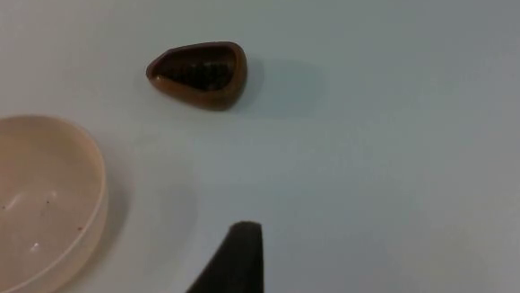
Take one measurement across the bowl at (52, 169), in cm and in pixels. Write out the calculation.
Real size ≈ 12.5 cm
Edge pixels: (53, 118), (53, 290)
Apparent size = 290 − 118 = 172 px
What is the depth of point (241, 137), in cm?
48.6
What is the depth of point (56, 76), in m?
0.542
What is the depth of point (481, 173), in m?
0.454
